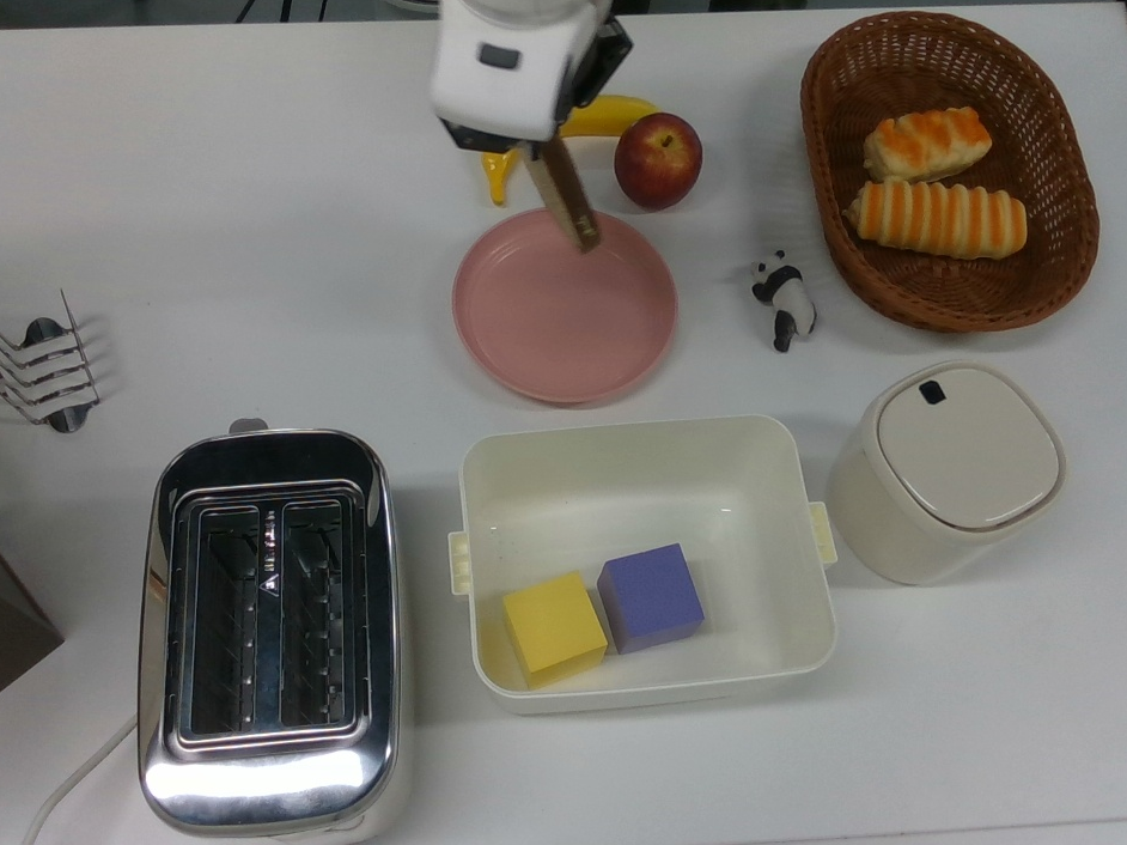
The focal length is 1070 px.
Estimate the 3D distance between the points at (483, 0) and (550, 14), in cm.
3.3
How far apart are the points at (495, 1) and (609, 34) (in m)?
0.170
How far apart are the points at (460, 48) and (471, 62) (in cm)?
0.9
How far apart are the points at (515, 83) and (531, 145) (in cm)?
19.2
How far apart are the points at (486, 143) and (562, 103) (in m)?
0.055
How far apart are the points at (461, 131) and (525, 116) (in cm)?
13.2
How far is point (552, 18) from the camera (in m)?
0.520
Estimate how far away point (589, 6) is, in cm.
53.0
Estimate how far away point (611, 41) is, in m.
0.664
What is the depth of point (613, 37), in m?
0.662
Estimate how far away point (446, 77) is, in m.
0.538
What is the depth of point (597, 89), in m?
0.697
